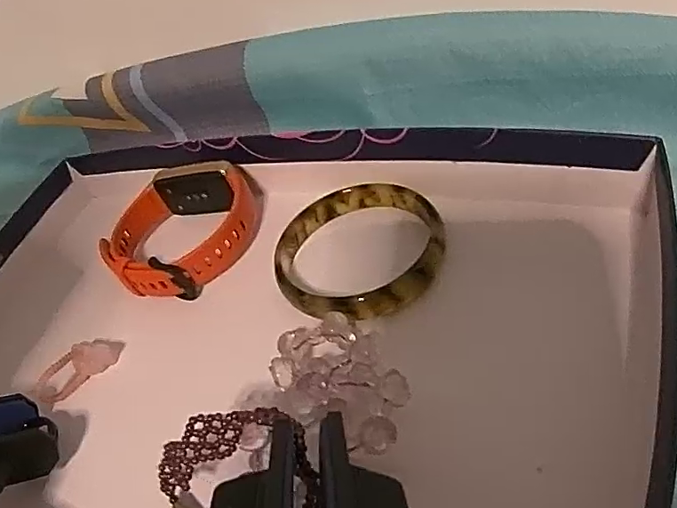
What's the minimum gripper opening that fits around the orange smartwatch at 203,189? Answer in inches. About 2.7 inches
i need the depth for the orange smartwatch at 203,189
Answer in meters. About 0.235 meters
